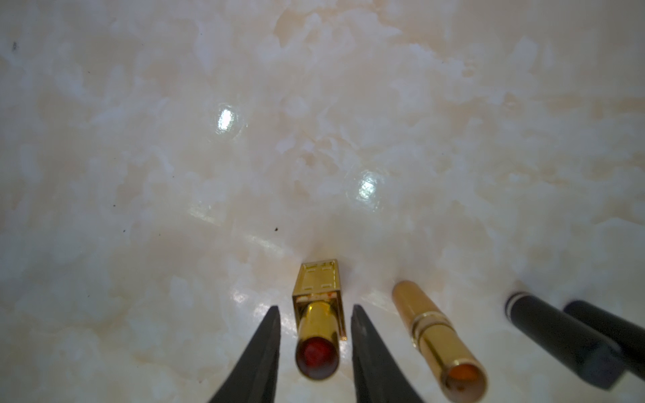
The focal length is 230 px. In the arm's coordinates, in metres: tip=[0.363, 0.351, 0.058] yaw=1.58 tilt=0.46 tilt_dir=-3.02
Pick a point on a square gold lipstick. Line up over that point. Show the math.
Square gold lipstick: pixel (317, 325)
Spot straight below the gripper: (316, 321)
Offset right in the image ~ 0.001 m
Offset up in the image ~ 0.006 m
Image right, in the arm's axes = (cos(yaw), sin(yaw)) = (cos(1.58), sin(1.58)) = (-0.009, 1.000)
Image up, in the arm's axes = (-sin(yaw), cos(yaw)) = (-1.000, -0.009)
Move = offset right * image right + offset up * image up = 0.001 * (-0.009, 1.000) + 0.006 * (-1.000, -0.009) = (-0.006, 0.001) m
Target = tip + move = (0.363, 0.351) + (-0.006, 0.001) = (0.357, 0.352) m
Distance to move = sqrt((-0.006)**2 + 0.001**2) = 0.006 m
Already lined up (within 0.02 m)? 0.006 < 0.02, so yes
